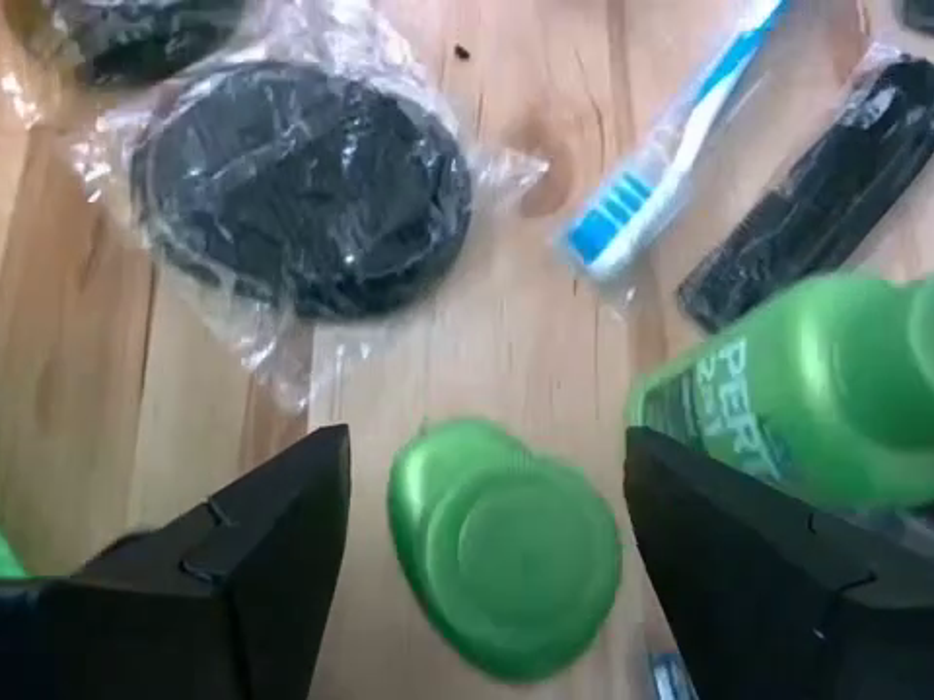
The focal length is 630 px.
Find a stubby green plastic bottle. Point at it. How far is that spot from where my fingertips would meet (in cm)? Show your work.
Where the fingertips would meet: pixel (490, 467), depth: about 11.0 cm
Stubby green plastic bottle: pixel (845, 395), depth: about 9.1 cm
Forward = object depth - fingertip depth = 9.1 - 11.0 = -1.9 cm
Right of the fingertips: about 5.0 cm
Down from the fingertips: about -1.3 cm
Distance = sqrt(forward^2 + right^2 + down^2) = sqrt((-1.9)^2 + 5.0^2 + (-1.3)^2) = 5.5 cm
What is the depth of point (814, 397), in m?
0.094
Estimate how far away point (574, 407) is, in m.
0.171
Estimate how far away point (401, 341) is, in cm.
17.3
